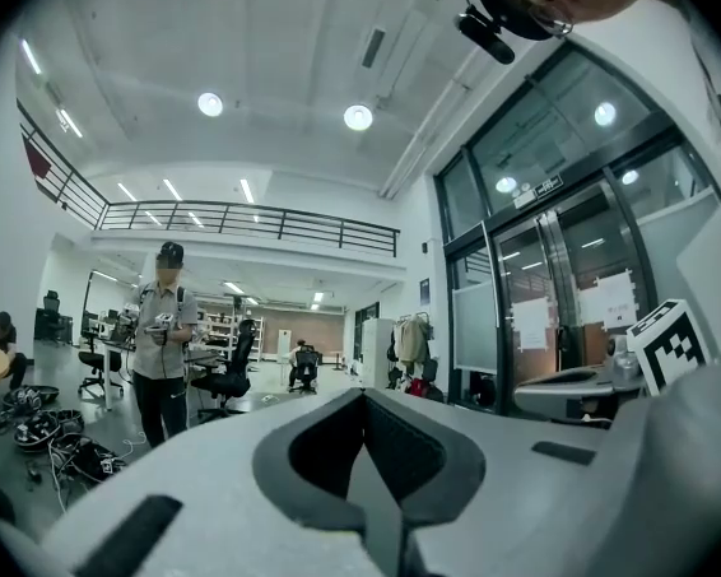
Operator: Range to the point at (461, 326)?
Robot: About 286.3 centimetres.
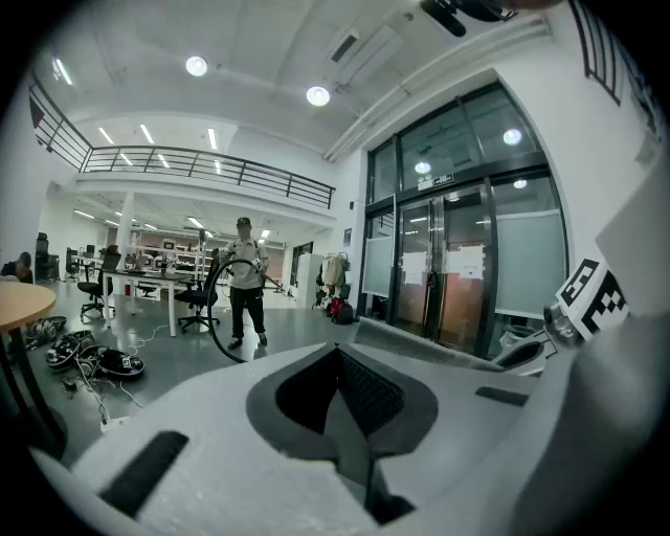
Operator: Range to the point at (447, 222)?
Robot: About 216.5 centimetres.
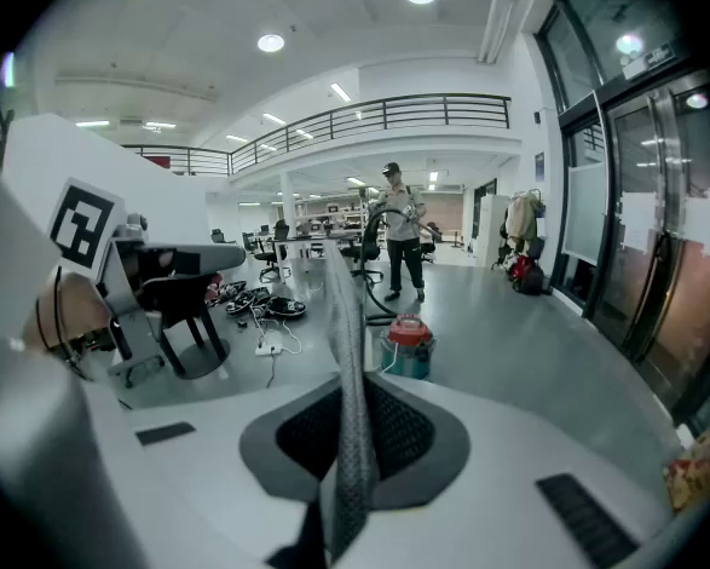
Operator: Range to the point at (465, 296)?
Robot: About 227.7 centimetres.
